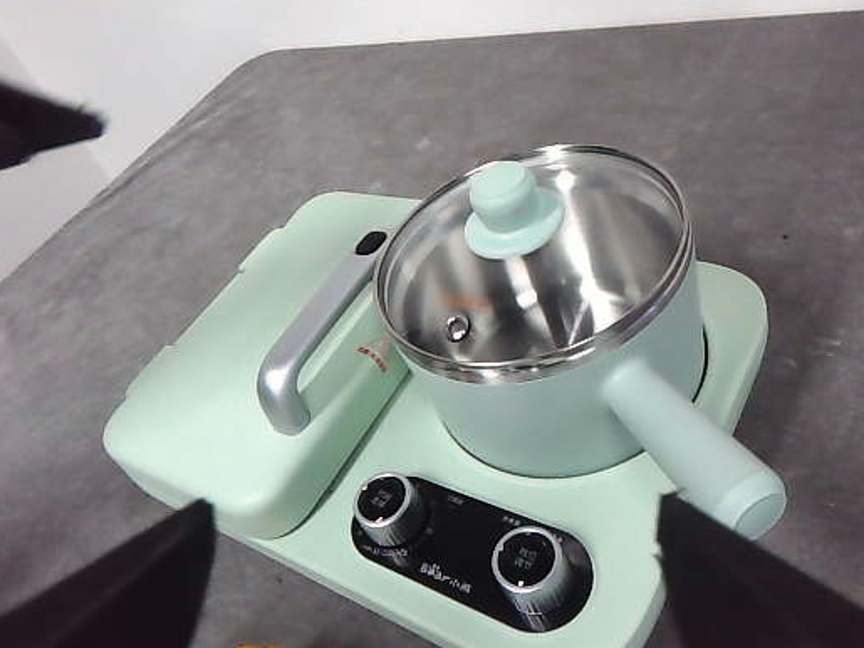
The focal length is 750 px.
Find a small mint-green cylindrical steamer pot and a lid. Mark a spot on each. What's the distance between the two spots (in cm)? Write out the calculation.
Small mint-green cylindrical steamer pot: pixel (582, 245), depth ≈ 35.4 cm
Lid: pixel (546, 254), depth ≈ 34.9 cm
Gap across the image ≈ 1.9 cm
Depth gap = 35.4 − 34.9 = 0.5 cm
Straight-line distance = √(gap across the image² + depth gap²) = √(1.9² + 0.5²) = 2.0 cm
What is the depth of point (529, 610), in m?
0.336
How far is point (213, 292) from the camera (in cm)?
71.2
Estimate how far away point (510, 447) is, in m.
0.373
